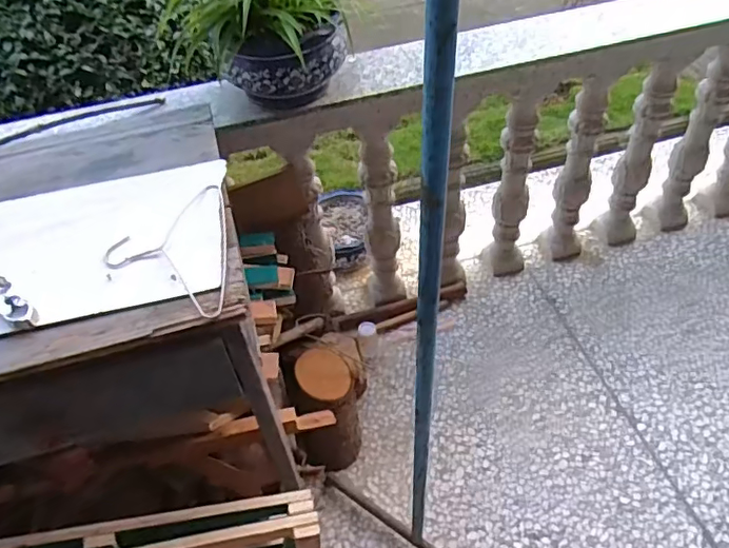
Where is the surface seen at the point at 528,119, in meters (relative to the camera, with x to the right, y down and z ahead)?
(0.417, -0.392, 1.485)

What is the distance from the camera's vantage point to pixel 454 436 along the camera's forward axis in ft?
4.87

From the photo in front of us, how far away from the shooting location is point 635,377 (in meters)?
1.56

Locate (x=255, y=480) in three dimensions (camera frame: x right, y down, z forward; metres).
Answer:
(-0.222, 0.420, 1.190)

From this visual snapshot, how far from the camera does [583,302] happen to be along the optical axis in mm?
1737

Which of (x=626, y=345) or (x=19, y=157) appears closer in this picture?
(x=19, y=157)

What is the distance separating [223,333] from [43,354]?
221mm

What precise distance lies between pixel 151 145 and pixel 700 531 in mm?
1411

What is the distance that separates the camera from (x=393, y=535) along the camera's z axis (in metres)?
1.35

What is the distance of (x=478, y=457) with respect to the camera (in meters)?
1.44

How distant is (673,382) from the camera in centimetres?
155.4

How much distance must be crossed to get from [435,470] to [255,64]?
1.00 metres

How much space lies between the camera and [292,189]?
1.33 meters

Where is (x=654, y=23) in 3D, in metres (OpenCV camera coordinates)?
(0.670, -0.577, 1.348)

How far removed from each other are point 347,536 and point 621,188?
1278 mm

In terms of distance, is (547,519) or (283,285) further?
(547,519)

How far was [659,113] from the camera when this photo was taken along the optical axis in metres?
1.56

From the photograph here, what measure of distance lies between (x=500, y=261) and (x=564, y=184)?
29.4 centimetres

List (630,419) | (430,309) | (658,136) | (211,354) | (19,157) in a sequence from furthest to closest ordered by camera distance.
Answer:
(658,136)
(630,419)
(19,157)
(211,354)
(430,309)

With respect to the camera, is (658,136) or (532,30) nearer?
(532,30)

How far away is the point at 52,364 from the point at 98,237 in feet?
0.71

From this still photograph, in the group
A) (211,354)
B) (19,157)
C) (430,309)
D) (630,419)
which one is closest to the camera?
(430,309)

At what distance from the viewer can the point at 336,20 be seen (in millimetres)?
1122
